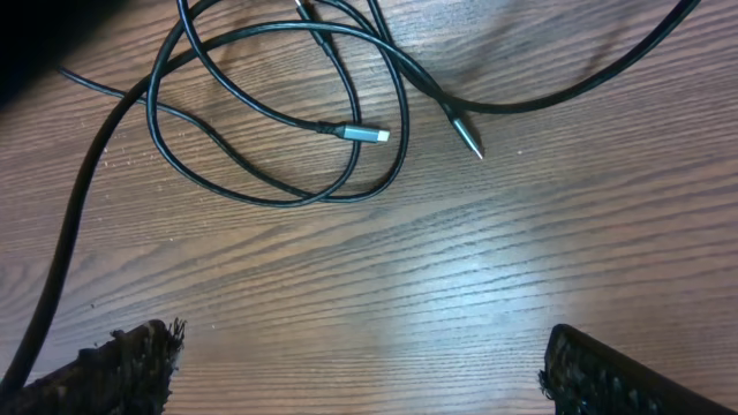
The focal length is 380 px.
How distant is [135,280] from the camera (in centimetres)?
31.7

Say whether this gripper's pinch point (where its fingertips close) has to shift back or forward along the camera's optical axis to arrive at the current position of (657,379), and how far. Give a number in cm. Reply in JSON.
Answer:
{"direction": "back", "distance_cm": 3.0}

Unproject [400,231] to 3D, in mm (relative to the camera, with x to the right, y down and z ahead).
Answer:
(23, 17, 249)

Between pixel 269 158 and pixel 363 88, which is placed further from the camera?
pixel 269 158

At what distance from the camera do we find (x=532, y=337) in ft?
0.847

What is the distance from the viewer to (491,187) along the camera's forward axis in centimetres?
22.6

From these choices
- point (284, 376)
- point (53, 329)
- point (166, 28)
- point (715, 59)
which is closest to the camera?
point (715, 59)

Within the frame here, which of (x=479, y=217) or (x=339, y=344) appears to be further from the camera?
(x=339, y=344)

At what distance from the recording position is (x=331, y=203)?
25.2cm

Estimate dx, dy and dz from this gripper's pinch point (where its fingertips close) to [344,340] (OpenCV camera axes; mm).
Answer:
(-17, 71, 199)

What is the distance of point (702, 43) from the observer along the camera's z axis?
0.180 m

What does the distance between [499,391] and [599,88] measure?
221mm

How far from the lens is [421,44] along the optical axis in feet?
0.675

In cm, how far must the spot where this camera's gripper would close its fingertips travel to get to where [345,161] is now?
15.8

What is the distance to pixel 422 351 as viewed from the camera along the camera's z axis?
0.924 ft

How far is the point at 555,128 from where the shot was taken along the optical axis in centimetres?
20.7

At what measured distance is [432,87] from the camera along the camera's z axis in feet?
0.689

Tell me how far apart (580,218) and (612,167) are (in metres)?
0.034

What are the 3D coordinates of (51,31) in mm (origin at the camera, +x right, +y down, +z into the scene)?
(-210, -116, 248)

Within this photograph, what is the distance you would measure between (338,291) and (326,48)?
0.166 meters

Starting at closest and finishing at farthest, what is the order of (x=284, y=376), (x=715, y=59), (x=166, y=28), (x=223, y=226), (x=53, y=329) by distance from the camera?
(x=715, y=59)
(x=166, y=28)
(x=223, y=226)
(x=284, y=376)
(x=53, y=329)

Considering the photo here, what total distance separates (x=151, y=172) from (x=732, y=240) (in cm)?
37.2

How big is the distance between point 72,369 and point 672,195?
0.875ft

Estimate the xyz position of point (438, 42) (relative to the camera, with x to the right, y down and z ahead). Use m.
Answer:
(0.040, -0.089, 0.203)

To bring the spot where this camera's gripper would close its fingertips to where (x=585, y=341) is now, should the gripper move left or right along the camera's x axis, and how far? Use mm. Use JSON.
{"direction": "right", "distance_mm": 49}

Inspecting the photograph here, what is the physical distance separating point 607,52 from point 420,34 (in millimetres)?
96

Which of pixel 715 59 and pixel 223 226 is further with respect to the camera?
pixel 223 226
